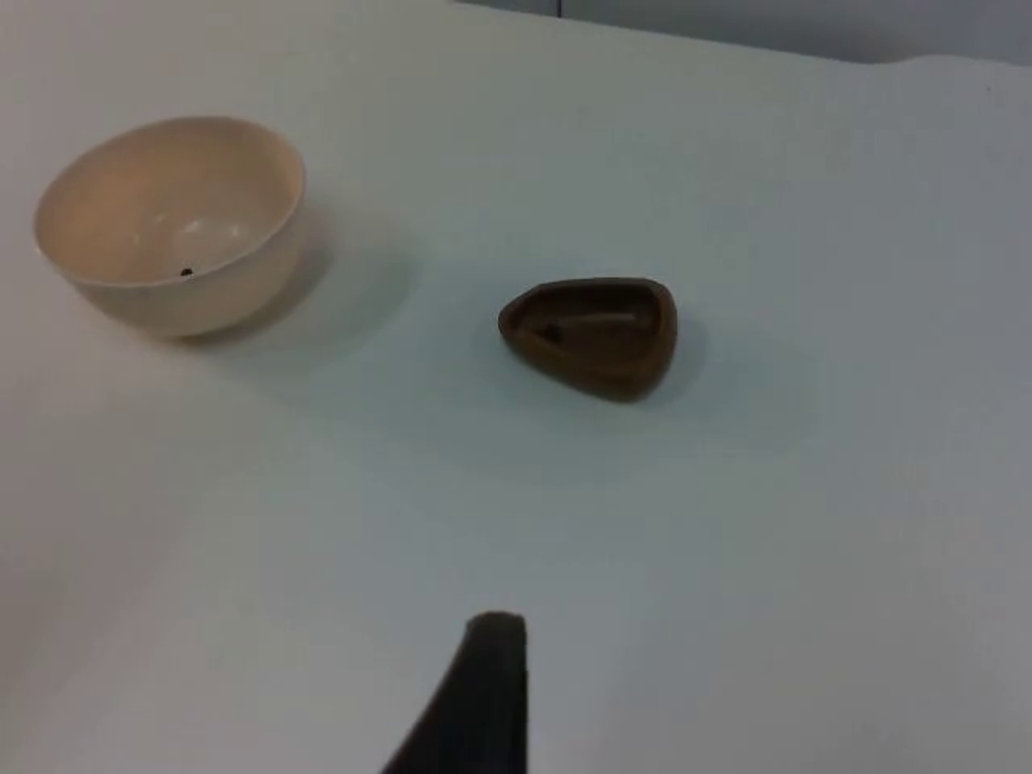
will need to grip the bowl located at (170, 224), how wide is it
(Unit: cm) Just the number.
14.0
